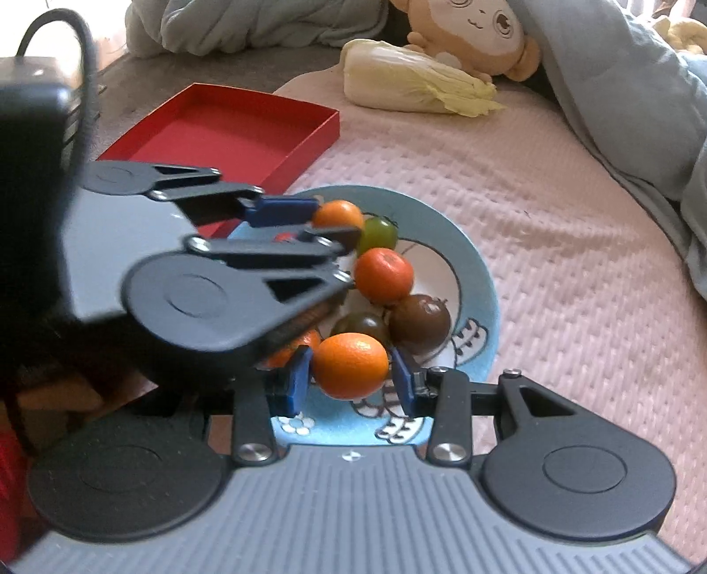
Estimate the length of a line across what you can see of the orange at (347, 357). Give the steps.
True size ≈ 2.8 cm
Opposite edges: (343, 333), (356, 399)
Apparent size = √((356 - 343)² + (399 - 333)²) = 67 px
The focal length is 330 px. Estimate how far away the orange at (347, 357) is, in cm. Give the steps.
Depth = focal length · true size / apparent size = 330 · 2.8 / 67 = 13.8 cm
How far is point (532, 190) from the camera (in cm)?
28.7
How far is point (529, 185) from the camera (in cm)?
29.1
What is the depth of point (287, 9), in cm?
42.1
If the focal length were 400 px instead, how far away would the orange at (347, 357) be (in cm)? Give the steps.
Depth = focal length · true size / apparent size = 400 · 2.8 / 67 = 16.7 cm
